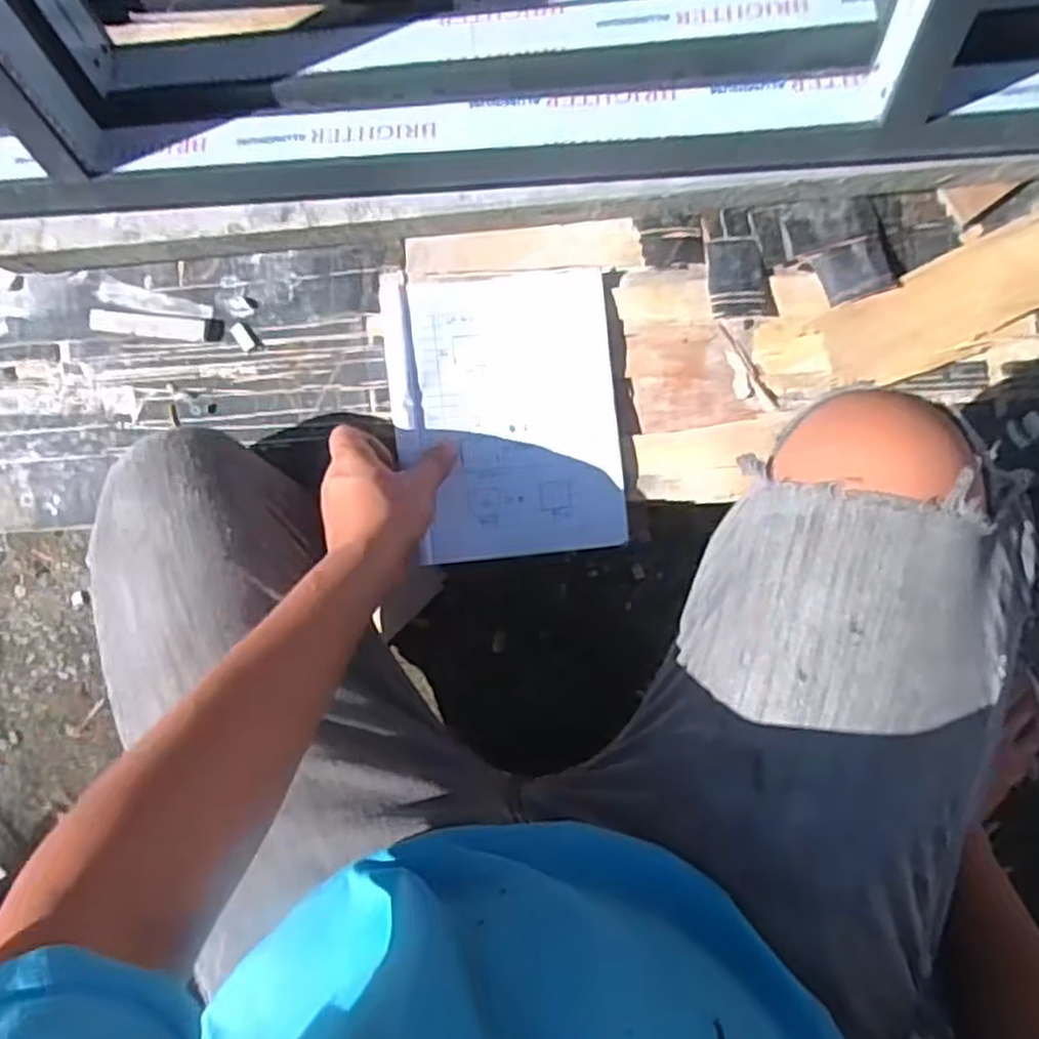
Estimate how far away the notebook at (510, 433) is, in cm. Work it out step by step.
Edges: (508, 274), (506, 558)
Real span ≈ 20.5 cm
Apparent span = √((508 - 506)² + (558 - 274)²) = 284 px
Focal length ≈ 810 px
Depth = focal length × real span / apparent span = 810 × 20.5 / 284 = 58.5 cm
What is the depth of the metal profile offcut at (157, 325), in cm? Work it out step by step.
Edges: (89, 322), (225, 332)
Real span ≈ 10.4 cm
Apparent span = √((225 - 89)² + (332 - 322)²) = 136 px
Depth = focal length × real span / apparent span = 810 × 10.4 / 136 = 61.9 cm
